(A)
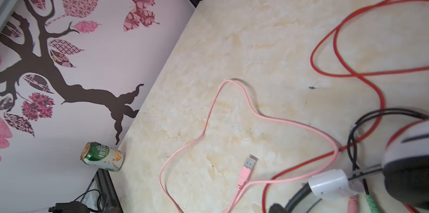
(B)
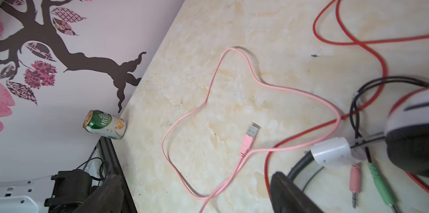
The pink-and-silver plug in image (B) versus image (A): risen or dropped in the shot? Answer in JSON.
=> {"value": "risen"}
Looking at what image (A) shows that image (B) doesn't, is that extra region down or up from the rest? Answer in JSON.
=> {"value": "up"}
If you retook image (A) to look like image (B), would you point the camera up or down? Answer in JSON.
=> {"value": "down"}
